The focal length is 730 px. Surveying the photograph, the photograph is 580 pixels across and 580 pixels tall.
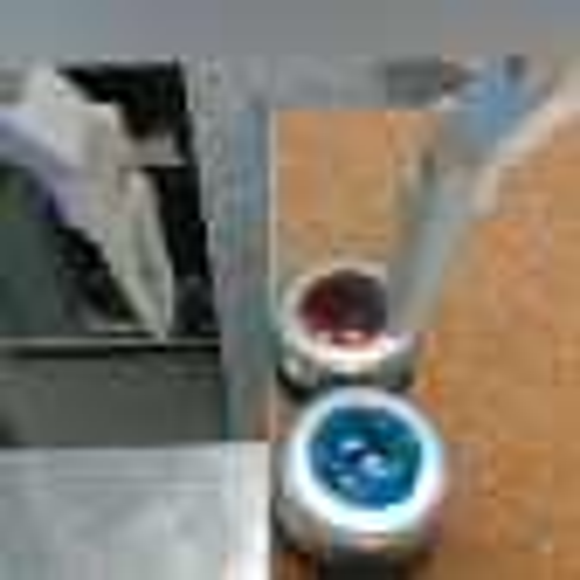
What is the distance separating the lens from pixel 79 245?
6.054ft

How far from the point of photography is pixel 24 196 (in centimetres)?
152.8

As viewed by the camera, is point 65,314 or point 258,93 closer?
point 258,93

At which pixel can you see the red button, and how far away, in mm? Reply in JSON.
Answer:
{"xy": [348, 327], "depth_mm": 316}

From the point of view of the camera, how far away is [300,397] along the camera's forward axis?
33.0 centimetres

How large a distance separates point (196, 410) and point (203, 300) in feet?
0.902

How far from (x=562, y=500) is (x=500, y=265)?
0.440ft

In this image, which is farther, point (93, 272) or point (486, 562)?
point (93, 272)

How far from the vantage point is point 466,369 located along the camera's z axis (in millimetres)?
346

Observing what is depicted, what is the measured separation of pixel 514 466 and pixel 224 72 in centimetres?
84.6

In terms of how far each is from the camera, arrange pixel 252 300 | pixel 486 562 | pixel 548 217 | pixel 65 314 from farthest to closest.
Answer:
pixel 65 314
pixel 252 300
pixel 548 217
pixel 486 562

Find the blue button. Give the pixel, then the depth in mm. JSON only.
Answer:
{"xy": [362, 466], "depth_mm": 269}

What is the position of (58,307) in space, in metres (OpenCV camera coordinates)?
(-0.576, 0.039, 1.769)

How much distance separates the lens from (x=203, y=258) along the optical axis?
187.1 cm

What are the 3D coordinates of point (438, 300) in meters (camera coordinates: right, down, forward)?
(0.073, 0.005, 0.376)

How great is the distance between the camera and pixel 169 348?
1.894m

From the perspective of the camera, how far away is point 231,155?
1.142m

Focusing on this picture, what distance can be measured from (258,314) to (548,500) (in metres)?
1.122

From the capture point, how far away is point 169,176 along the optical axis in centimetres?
158.9
